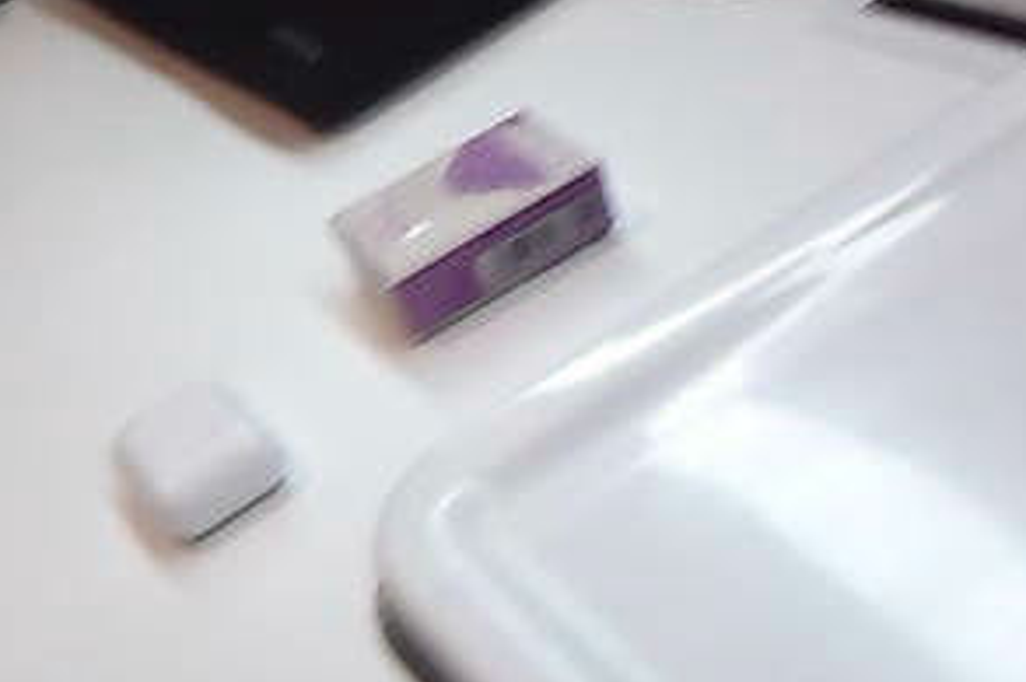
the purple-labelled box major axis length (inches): 2.9
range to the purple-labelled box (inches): 18.5
